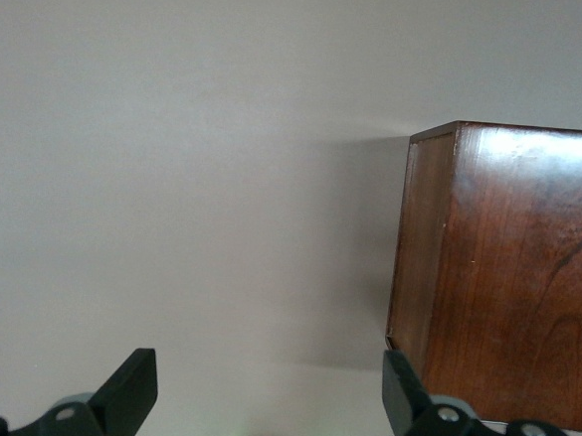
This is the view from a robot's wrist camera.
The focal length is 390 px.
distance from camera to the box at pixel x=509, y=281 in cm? 42.4
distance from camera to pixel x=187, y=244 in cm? 66.4
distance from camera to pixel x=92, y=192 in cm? 66.2
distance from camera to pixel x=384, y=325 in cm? 65.9
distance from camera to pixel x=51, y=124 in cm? 65.1
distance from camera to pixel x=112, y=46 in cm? 62.9
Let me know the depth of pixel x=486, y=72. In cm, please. 59.8
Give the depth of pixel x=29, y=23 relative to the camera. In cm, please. 63.2
